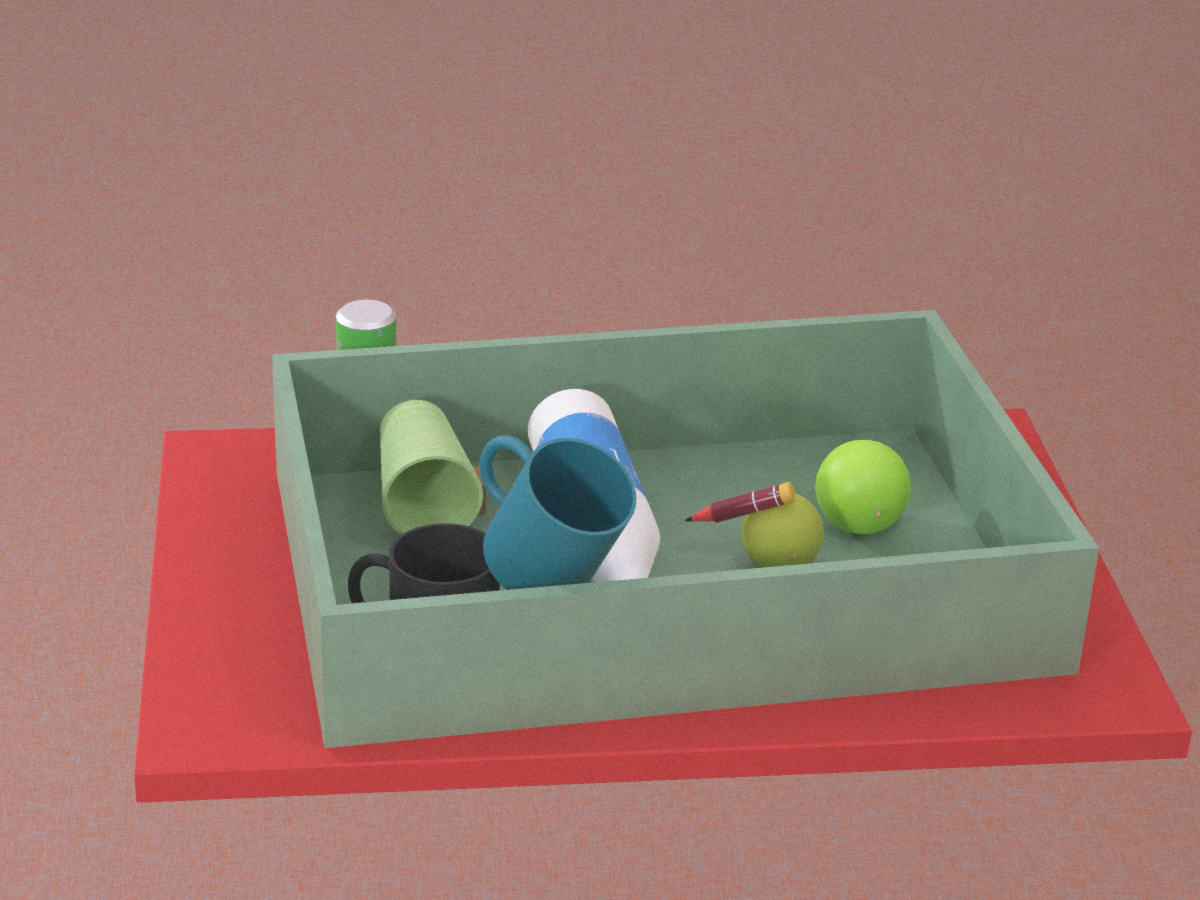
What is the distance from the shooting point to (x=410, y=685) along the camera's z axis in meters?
1.804

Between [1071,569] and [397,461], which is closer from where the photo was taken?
[1071,569]

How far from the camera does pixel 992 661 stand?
75.07 inches

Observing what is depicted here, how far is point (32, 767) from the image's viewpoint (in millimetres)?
2879

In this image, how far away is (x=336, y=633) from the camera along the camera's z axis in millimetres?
1767

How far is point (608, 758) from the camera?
182.7cm

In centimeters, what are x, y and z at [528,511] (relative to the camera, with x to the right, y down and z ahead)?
(-5.3, 4.5, 178.7)

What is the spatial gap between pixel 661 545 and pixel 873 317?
305 millimetres

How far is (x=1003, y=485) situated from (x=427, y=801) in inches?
41.54

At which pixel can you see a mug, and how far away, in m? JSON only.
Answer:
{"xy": [569, 496], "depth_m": 1.877}

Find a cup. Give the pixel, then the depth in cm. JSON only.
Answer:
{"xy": [426, 480], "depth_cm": 209.2}

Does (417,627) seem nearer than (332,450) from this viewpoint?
Yes

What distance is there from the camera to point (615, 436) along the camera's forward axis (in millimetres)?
2052

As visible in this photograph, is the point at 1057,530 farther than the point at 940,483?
No

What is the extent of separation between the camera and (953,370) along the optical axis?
83.82 inches

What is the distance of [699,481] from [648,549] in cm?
23.4

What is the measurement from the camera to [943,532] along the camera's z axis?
2.100 meters

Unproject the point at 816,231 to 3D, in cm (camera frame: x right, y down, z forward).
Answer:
(37.7, -38.0, 421.8)

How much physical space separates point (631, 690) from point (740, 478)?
36.8 centimetres
